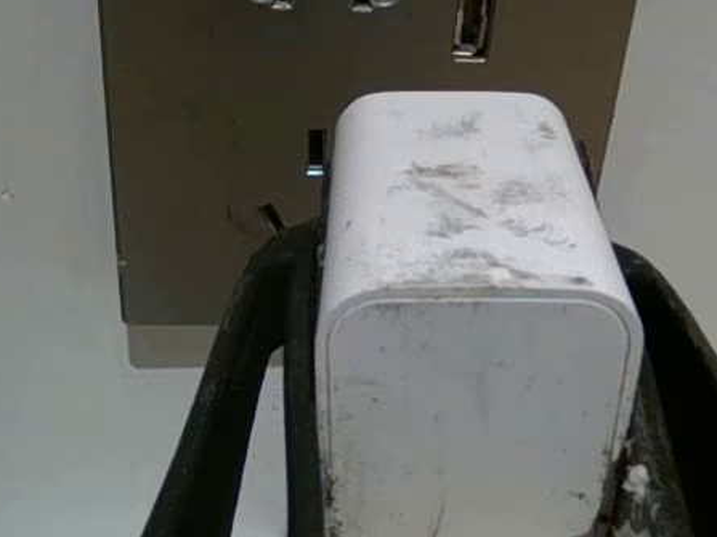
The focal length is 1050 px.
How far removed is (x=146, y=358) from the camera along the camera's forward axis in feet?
0.696

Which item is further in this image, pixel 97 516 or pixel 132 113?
pixel 97 516

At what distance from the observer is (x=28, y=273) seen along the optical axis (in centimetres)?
20.0

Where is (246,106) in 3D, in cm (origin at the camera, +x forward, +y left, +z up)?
(17.7, 1.9, 2.7)

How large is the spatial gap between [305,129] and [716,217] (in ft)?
0.274

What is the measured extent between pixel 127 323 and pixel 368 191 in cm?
10.6

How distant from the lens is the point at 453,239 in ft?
0.323

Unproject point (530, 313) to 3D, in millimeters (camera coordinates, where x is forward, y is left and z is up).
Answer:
(93, -15, -4)

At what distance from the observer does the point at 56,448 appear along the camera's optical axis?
8.77 inches

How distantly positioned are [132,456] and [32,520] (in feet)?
0.100

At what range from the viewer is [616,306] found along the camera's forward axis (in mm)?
93

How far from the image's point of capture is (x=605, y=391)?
0.097 meters

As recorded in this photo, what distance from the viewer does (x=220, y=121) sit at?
178mm

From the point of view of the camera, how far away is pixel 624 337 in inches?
3.72

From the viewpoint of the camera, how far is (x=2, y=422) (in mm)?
219

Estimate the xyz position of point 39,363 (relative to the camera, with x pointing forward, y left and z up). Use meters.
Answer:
(0.211, 0.065, -0.019)

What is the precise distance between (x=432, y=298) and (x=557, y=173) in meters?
0.026

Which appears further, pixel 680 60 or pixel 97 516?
pixel 97 516

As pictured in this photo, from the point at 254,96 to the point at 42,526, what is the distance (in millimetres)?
118

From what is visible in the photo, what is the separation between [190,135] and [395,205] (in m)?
0.083

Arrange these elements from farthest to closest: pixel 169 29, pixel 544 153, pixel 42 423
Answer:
1. pixel 42 423
2. pixel 169 29
3. pixel 544 153

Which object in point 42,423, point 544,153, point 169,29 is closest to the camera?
point 544,153
